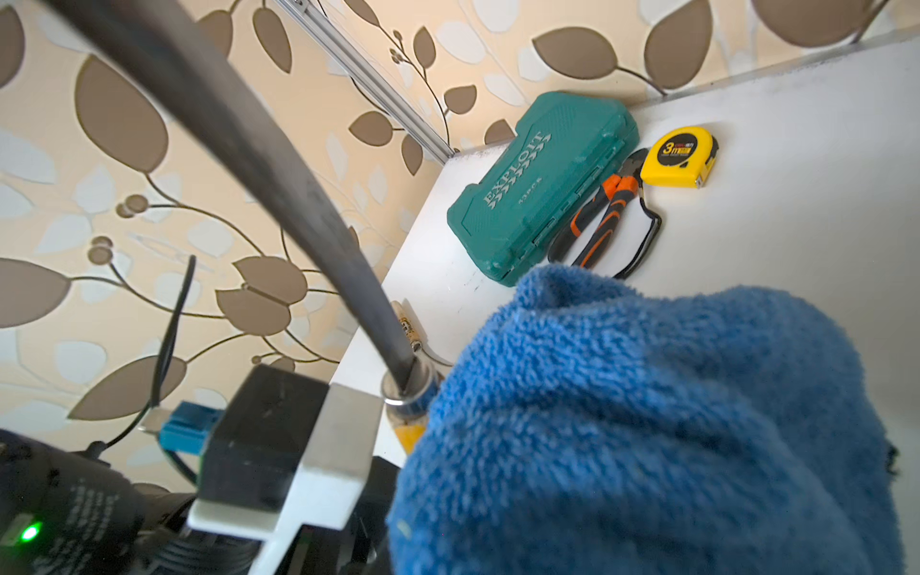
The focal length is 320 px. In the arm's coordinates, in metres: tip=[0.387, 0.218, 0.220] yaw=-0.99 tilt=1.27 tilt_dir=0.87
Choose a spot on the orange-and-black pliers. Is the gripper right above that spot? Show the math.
Orange-and-black pliers: at (618, 190)
Going straight down, the gripper lands at: (677, 525)
Error right in the image ≈ 0.050 m (measured in the arm's xy plane; from this camera angle, the point appears left of the landing spot)
Error up in the image ≈ 0.277 m
Image right, in the arm's axes = (cos(yaw), sin(yaw)) = (cos(-0.99), sin(-0.99)) = (0.549, -0.836)
Image up, in the arm's axes = (-sin(yaw), cos(yaw)) = (0.836, 0.549)
Move = error right · image right + error up · image up = 0.050 · (0.549, -0.836) + 0.277 · (0.836, 0.549) = (0.259, 0.110) m
Goal = tip + move = (0.387, 0.218) + (0.259, 0.110) = (0.646, 0.328) m
Distance to move = √(0.259² + 0.110²) = 0.281 m
Lined up (within 0.02 m)? 0.281 ≥ 0.02, so no
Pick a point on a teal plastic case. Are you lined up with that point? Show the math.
Teal plastic case: at (576, 138)
Going straight down, the gripper lands at: (677, 525)
Error right in the image ≈ 0.035 m (measured in the arm's xy plane; from this camera angle, the point appears left of the landing spot)
Error up in the image ≈ 0.343 m
Image right, in the arm's axes = (cos(yaw), sin(yaw)) = (cos(-0.99), sin(-0.99)) = (0.549, -0.836)
Image up, in the arm's axes = (-sin(yaw), cos(yaw)) = (0.836, 0.549)
Move = error right · image right + error up · image up = 0.035 · (0.549, -0.836) + 0.343 · (0.836, 0.549) = (0.306, 0.159) m
Goal = tip + move = (0.387, 0.218) + (0.306, 0.159) = (0.693, 0.377) m
Distance to move = √(0.306² + 0.159²) = 0.345 m
Lined up (within 0.02 m)? 0.345 ≥ 0.02, so no
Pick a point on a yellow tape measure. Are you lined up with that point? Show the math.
Yellow tape measure: at (682, 156)
Going straight down, the gripper lands at: (677, 525)
Error right in the image ≈ 0.111 m
Error up in the image ≈ 0.263 m
Image right, in the arm's axes = (cos(yaw), sin(yaw)) = (cos(-0.99), sin(-0.99)) = (0.549, -0.836)
Image up, in the arm's axes = (-sin(yaw), cos(yaw)) = (0.836, 0.549)
Move = error right · image right + error up · image up = 0.111 · (0.549, -0.836) + 0.263 · (0.836, 0.549) = (0.281, 0.052) m
Goal = tip + move = (0.387, 0.218) + (0.281, 0.052) = (0.668, 0.270) m
Distance to move = √(0.281² + 0.052²) = 0.286 m
Lined up (within 0.02 m)? 0.286 ≥ 0.02, so no
